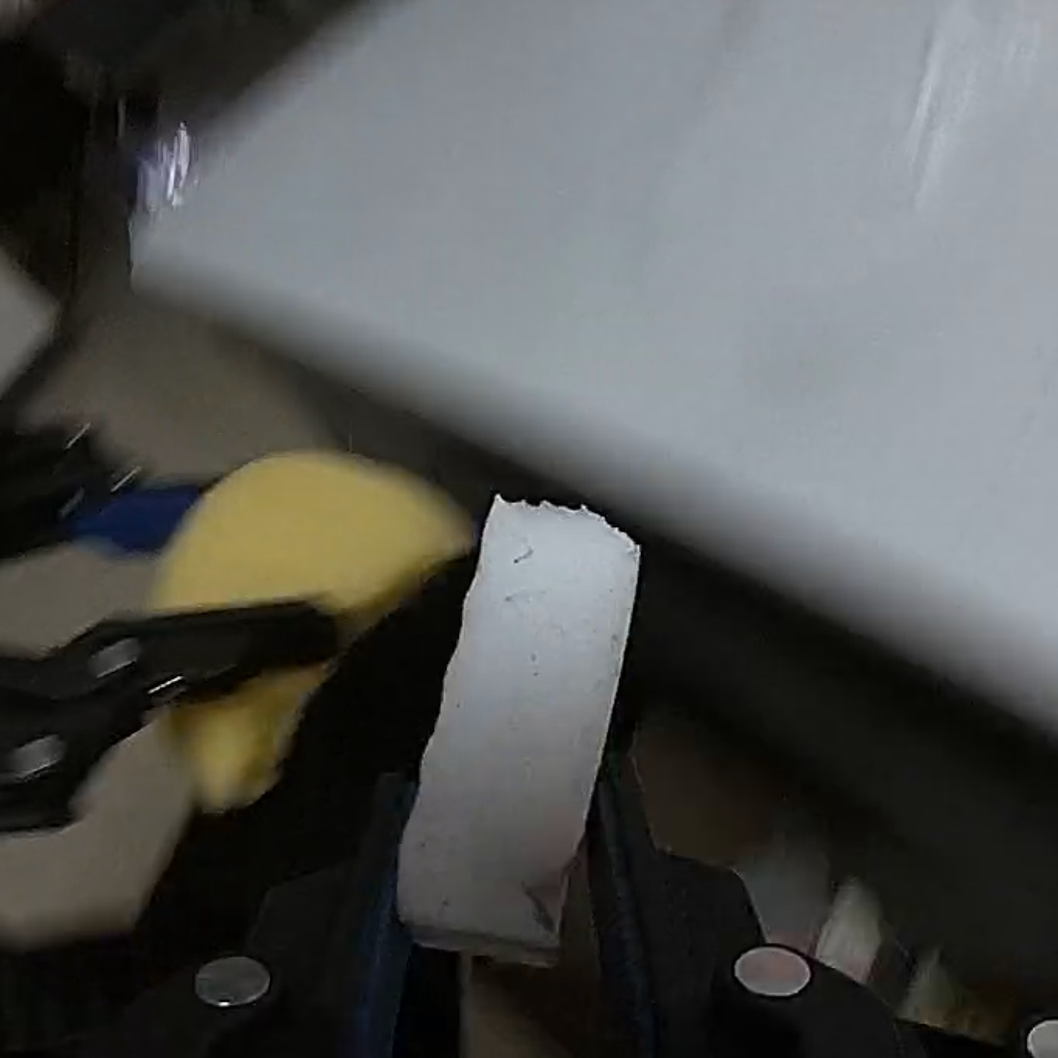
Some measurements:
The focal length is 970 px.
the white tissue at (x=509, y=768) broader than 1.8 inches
no
